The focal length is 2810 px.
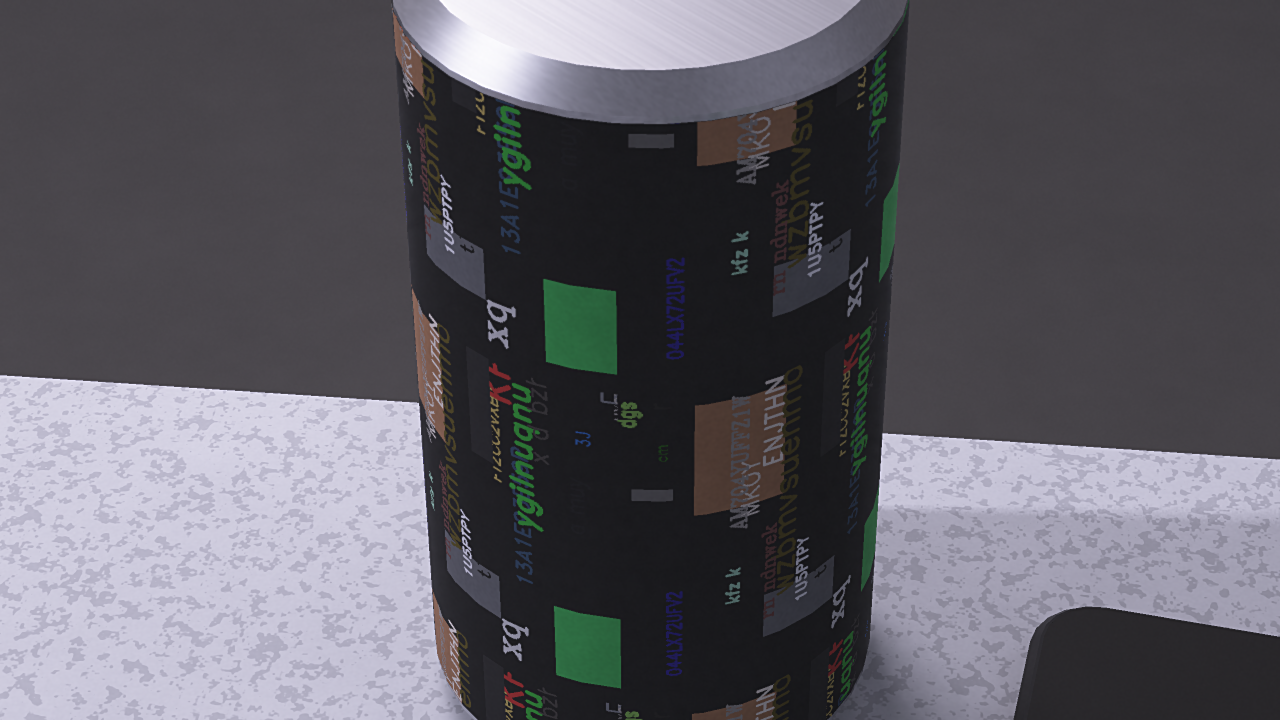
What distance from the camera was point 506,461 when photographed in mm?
373

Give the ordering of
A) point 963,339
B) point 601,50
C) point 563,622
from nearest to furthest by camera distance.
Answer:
point 601,50
point 563,622
point 963,339

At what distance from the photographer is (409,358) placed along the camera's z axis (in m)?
1.48

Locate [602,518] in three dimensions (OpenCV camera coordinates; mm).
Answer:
(-5, 21, 372)

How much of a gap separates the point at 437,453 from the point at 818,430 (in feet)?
0.18

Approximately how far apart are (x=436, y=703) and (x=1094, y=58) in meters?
1.34

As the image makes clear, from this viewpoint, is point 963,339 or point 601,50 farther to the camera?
point 963,339

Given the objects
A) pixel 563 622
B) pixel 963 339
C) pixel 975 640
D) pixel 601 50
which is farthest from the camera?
pixel 963 339

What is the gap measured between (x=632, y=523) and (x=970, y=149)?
1.28 metres

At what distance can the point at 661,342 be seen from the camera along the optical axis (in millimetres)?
353

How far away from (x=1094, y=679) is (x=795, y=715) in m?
0.05

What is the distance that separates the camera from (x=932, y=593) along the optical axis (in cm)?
44.0

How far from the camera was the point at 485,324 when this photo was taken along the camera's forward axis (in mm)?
361

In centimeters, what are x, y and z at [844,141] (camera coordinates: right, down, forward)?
(2.5, -2.7, 34.7)

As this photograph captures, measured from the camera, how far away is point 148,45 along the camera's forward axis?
172.6 cm

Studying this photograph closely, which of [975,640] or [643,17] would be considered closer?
[643,17]

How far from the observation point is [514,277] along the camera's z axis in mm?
353

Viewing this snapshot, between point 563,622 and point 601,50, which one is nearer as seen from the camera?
point 601,50

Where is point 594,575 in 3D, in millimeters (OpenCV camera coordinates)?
(-6, 29, 379)

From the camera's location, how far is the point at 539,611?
1.269 ft

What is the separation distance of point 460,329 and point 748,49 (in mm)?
57

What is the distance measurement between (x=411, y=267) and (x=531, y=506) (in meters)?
0.04

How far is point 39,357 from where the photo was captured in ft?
4.86
